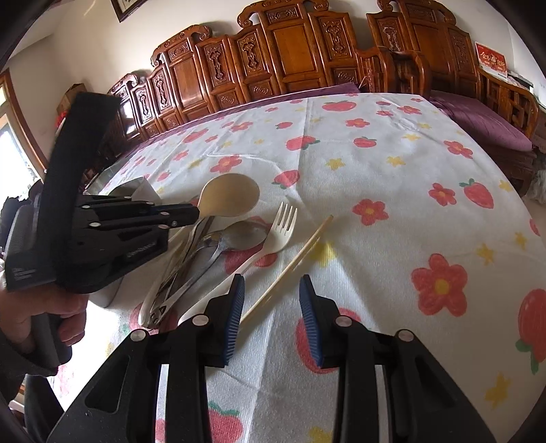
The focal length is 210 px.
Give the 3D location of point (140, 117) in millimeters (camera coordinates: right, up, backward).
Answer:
(-1061, 914, -1272)

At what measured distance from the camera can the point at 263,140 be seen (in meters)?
0.354

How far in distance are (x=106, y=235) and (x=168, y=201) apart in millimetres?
235

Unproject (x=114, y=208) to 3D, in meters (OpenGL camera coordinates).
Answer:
(-0.133, 0.019, -0.141)

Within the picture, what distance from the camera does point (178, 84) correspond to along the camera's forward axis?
1.072 m

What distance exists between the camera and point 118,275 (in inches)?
3.65

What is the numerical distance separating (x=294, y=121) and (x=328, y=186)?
0.231 metres

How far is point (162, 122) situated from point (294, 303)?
1.644 meters

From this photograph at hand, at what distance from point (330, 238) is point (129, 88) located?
1905 mm

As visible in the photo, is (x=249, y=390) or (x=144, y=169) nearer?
(x=249, y=390)

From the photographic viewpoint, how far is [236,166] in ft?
1.039

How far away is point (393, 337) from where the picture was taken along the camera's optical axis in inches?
2.72

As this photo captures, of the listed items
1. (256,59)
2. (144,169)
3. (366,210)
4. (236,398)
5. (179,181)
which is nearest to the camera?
(236,398)

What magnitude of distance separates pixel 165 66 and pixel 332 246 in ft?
5.299

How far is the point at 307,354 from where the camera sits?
0.407 feet

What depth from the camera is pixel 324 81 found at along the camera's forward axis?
901mm

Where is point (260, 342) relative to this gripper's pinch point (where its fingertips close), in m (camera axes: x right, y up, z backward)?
(-0.010, -0.047, -0.009)

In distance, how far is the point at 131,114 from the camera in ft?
4.173

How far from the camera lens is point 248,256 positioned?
0.194 metres

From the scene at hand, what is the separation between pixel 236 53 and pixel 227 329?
136.0cm

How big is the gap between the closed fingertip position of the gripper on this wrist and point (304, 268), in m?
0.049

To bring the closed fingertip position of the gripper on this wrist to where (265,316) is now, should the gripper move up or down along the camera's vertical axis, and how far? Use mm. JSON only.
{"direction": "down", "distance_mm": 30}

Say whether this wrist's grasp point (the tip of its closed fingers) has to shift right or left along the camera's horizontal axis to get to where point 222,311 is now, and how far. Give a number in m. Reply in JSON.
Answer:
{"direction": "left", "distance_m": 0.023}

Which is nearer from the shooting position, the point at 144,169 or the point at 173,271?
the point at 173,271

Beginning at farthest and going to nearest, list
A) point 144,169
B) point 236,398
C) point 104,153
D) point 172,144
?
point 104,153, point 172,144, point 144,169, point 236,398

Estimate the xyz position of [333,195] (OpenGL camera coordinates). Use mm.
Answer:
(66, 36, -215)

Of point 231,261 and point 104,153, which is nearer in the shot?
point 231,261
